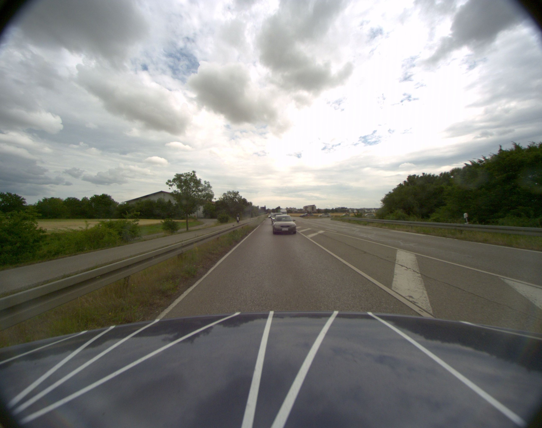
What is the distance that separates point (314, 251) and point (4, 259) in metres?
11.2

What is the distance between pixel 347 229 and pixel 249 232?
341 inches

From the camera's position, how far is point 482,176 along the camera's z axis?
14981 millimetres

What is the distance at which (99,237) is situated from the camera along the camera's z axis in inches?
425

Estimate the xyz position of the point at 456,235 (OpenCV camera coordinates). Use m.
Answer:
(9.92, 1.02, 10.25)

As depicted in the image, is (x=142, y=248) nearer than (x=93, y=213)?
Yes

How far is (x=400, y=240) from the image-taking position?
10374 millimetres

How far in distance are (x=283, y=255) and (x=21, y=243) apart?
31.8 ft

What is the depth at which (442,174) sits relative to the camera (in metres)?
32.3

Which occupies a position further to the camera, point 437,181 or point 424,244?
point 437,181

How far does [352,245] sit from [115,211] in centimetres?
6949

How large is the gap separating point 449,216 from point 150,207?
2556 inches

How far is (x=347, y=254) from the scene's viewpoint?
7360mm

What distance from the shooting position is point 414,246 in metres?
8.64

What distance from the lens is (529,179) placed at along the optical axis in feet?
44.7

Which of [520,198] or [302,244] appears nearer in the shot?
[302,244]

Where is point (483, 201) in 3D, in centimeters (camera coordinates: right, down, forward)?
(1600, -107, 1443)

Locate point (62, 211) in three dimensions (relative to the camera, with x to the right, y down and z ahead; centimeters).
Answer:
(-6473, -142, 5871)

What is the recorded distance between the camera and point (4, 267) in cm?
666

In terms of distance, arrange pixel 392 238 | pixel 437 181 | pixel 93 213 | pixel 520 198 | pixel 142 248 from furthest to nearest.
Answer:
pixel 93 213
pixel 437 181
pixel 520 198
pixel 392 238
pixel 142 248

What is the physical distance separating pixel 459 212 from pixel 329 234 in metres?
12.6

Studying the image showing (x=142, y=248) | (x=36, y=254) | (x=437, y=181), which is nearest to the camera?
(x=36, y=254)

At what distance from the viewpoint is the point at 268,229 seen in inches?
781
